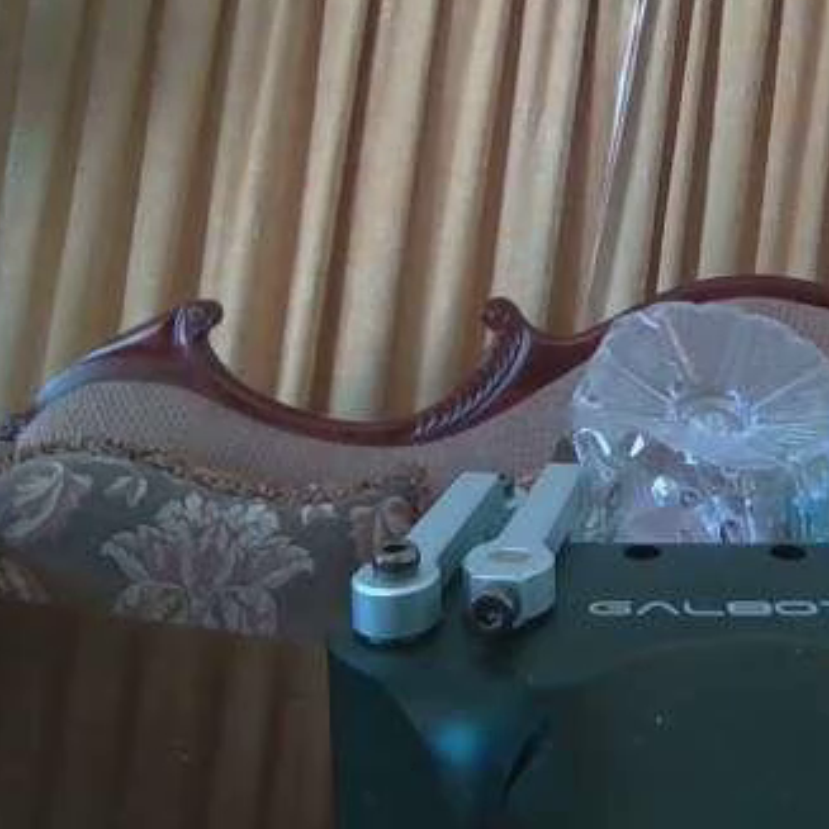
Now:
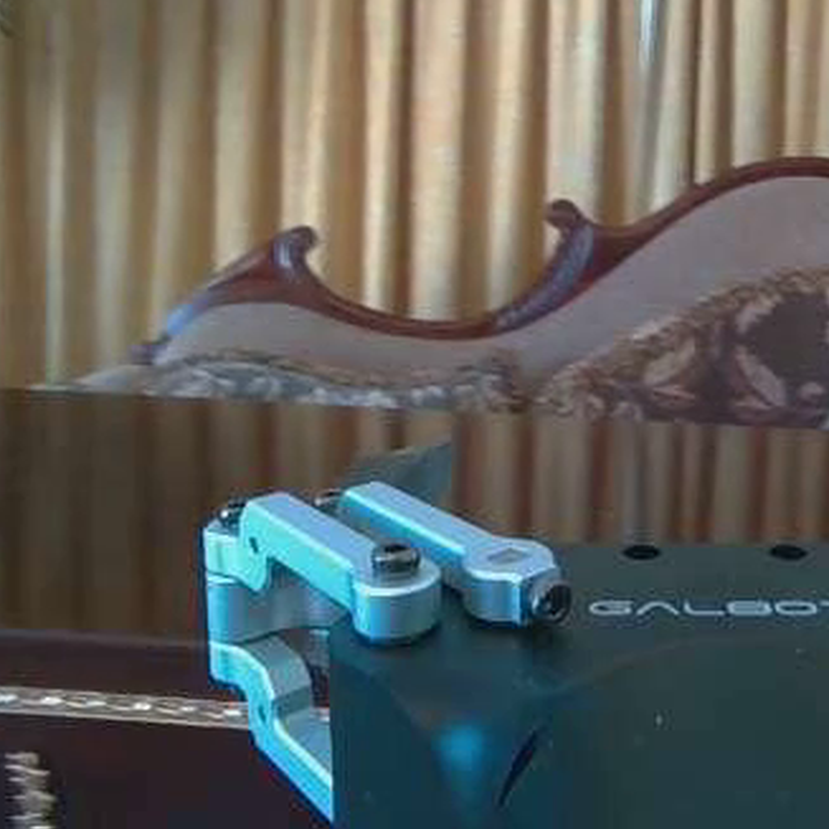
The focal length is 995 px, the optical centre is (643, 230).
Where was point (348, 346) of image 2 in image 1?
[238, 444]
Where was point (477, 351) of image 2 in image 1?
[385, 463]
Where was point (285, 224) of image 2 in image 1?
[201, 289]
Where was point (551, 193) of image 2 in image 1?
[495, 287]
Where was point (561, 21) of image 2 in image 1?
[527, 98]
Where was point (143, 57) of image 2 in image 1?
[69, 91]
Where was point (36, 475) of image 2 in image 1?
out of view
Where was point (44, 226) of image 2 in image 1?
out of view
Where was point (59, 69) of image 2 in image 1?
out of view
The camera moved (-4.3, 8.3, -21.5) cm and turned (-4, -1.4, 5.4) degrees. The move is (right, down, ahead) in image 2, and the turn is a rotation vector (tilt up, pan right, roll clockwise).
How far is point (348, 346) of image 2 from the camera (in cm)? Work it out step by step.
Same point in image 1: (238, 444)
Lens distortion: small
With the camera's turn undone = (238, 444) rotated by (4, 1.4, -5.4) degrees = (289, 406)
Disparity in y = 406 - 346 = 60 px
Pixels from centre = 406 - 230 = 176 px
Depth = (focal length · move down - pixels from centre · move ahead) / disparity = (995 · 8.3 - 176 · (-21.5)) / 60 = (8258.5 - (-3784)) / 60 = 12042.5 / 60 = 200.7 cm
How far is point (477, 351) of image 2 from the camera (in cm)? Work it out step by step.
Same point in image 1: (385, 463)
Lens distortion: small
With the camera's turn undone = (385, 463) rotated by (4, 1.4, -5.4) degrees = (434, 411)
Disparity in y = 411 - 351 = 60 px
Pixels from centre = 411 - 230 = 181 px
Depth = (focal length · move down - pixels from centre · move ahead) / disparity = (995 · 8.3 - 181 · (-21.5)) / 60 = (8258.5 - (-3891.5)) / 60 = 12150 / 60 = 202.5 cm
